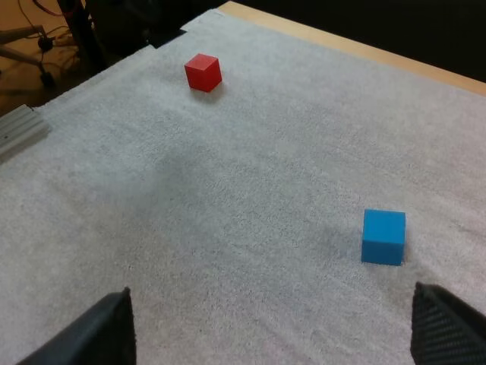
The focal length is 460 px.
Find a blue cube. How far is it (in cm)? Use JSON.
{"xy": [383, 237], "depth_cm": 45.8}
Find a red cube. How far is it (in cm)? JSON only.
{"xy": [203, 71], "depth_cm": 70.1}
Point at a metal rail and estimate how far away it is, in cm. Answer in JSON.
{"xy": [19, 127], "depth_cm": 69.3}
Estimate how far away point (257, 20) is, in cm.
86.7
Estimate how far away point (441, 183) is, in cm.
54.5
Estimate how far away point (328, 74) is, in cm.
72.3
